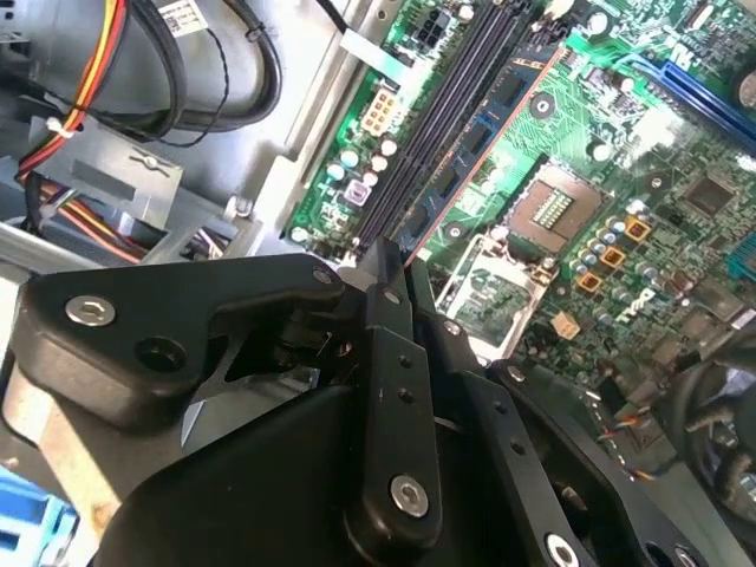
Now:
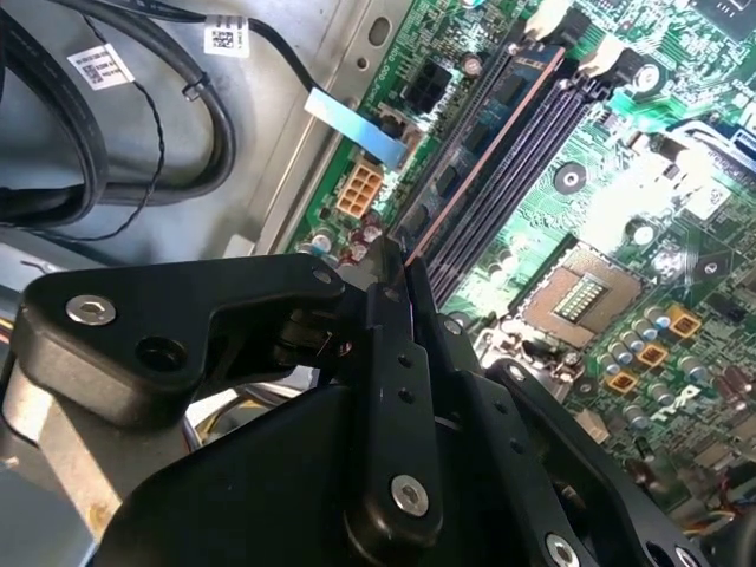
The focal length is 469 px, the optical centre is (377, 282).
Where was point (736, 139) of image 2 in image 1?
[666, 70]
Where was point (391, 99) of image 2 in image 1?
[404, 41]
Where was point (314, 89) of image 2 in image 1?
[347, 29]
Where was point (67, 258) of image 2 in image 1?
[161, 157]
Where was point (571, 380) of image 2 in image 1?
[548, 281]
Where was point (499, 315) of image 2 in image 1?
[488, 224]
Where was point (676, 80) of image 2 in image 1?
[620, 25]
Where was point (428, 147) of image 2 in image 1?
[432, 80]
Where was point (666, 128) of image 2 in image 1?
[612, 60]
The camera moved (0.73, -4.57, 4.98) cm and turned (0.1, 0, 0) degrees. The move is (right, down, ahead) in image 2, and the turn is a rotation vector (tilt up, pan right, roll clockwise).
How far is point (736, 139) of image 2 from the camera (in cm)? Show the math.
Match in image 1: (666, 70)
Lens distortion: small
Without the rotation = (666, 70) rotated by (-0.1, 0, 0) degrees = (666, 71)
Shift in x = 666 - 736 = -70 px
Pixels from centre = 666 - 377 = 289 px
Depth = (focal length · move right - pixels from centre · move ahead) / shift = (469 · 0.73 - 289 · 4.98) / (-70) = (342.37 - 1439.22) / (-70) = -1096.85 / (-70) = 15.7 cm
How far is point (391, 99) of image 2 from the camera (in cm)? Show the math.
Match in image 1: (404, 41)
Lens distortion: small
Without the rotation = (404, 41) rotated by (-0.1, 0, 0) degrees = (404, 42)
Shift in y = 42 - 99 = -57 px
Pixels from centre = 42 - 282 = -240 px
Depth = (focal length · move down - pixels from centre · move ahead) / shift = (469 · (-4.57) - (-240) · 4.98) / (-57) = (-2143.33 - (-1195.2)) / (-57) = -948.13 / (-57) = 16.6 cm
